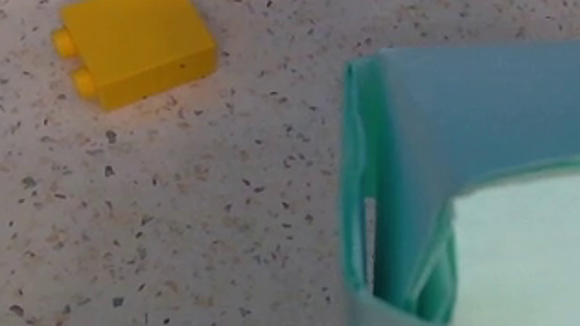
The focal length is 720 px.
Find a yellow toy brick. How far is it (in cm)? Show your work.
Location: (137, 43)
Endpoints: (74, 63), (202, 17)
Size in pixels = √((202 − 74)² + (63 − 17)²) = 136 px
True size ≈ 4.1 cm
Depth = focal length × true size / size in pixels = 720 × 4.1 / 136 = 21.7 cm
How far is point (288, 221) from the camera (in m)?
0.219
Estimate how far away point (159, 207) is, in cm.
21.3
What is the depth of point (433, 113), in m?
0.072
